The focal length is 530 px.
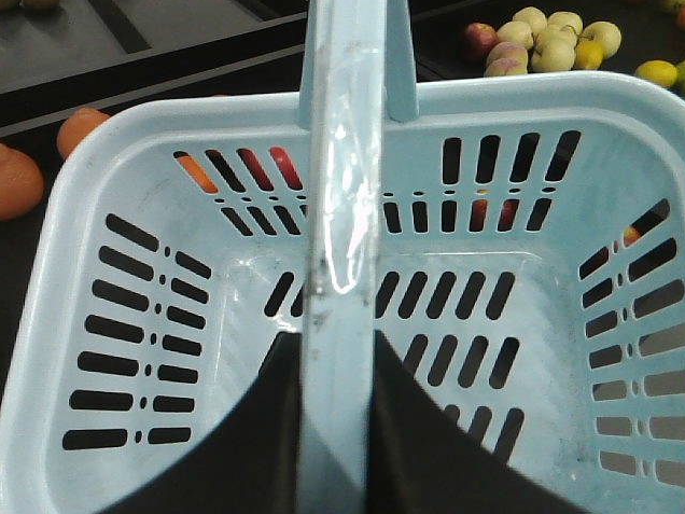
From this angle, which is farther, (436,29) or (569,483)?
(436,29)

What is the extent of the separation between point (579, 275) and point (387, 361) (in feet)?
0.786

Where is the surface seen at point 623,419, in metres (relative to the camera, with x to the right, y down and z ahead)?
(0.143, 0.083, 0.281)

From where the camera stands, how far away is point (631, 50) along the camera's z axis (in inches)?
47.68

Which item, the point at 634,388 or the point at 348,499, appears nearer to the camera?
the point at 348,499

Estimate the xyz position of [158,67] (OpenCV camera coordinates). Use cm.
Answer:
(-31.3, -32.4, 89.5)

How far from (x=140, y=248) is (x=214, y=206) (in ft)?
0.163

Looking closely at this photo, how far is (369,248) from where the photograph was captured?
0.100 metres

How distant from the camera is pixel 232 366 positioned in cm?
33.7

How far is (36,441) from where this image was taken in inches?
8.36

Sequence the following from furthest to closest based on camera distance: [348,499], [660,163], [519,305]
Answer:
[519,305], [660,163], [348,499]

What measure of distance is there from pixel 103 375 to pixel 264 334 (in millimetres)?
112

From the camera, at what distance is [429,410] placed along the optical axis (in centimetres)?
8.5

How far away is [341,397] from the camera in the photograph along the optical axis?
9.0 centimetres

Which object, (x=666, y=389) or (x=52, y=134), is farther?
(x=52, y=134)

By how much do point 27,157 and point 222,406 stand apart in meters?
0.527

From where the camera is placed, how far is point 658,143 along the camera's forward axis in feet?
0.683

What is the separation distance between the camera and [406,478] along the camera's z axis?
6.9 centimetres

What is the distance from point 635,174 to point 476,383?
5.74 inches

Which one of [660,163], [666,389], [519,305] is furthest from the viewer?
[519,305]

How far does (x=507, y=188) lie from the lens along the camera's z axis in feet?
0.938

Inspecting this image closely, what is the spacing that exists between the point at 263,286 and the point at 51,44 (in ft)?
3.042

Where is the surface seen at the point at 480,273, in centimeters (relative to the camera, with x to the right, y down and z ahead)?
(8.6, 1.0, 33.2)
